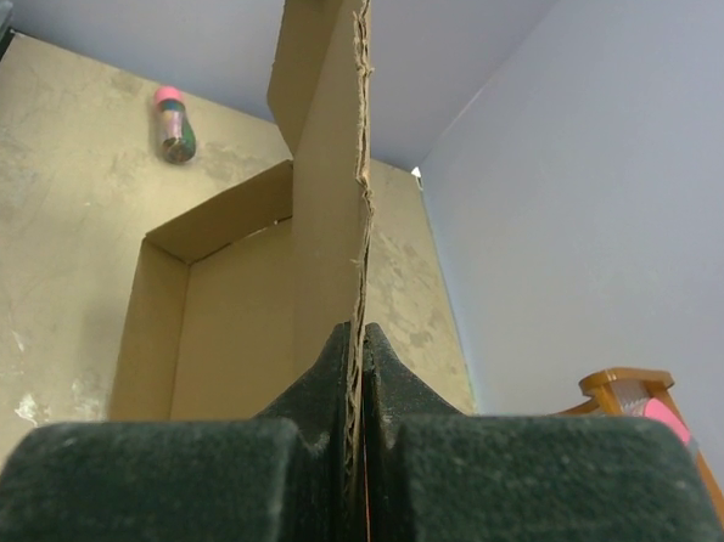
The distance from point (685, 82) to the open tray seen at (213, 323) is sixty centimetres.
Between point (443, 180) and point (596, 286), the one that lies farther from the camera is point (443, 180).
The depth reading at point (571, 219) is sixty-six centimetres.
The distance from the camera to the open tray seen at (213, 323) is forty-three centimetres.
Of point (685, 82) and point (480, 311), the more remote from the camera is point (480, 311).
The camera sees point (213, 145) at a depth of seventy-five centimetres.
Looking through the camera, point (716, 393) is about forty-six centimetres away.
